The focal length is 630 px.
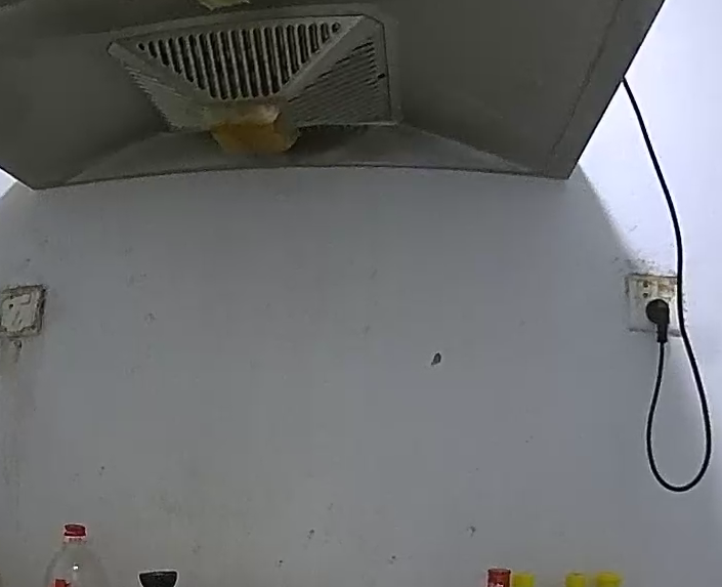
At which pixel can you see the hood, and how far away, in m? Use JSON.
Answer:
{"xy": [263, 43], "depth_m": 0.725}

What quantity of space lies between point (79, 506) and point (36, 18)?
0.723m

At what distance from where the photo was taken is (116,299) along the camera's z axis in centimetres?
96.4

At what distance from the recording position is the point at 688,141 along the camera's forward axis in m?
0.950

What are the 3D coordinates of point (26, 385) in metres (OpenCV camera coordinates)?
(-0.562, 0.128, 0.946)

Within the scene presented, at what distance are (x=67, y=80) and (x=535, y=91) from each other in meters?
0.594

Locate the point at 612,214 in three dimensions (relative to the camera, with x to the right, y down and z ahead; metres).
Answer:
(0.387, -0.140, 0.927)

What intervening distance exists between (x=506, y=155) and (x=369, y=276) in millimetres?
280

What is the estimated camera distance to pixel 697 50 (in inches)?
39.17

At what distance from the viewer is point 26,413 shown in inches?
36.77

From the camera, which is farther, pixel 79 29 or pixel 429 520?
pixel 429 520

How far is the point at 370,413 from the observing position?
882 mm

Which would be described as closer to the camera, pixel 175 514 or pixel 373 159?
pixel 175 514

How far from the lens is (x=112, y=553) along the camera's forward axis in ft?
2.829

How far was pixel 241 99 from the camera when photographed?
0.792 meters

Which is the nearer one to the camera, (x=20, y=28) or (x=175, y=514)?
(x=20, y=28)

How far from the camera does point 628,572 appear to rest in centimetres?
78.9

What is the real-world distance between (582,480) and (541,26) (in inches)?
23.85
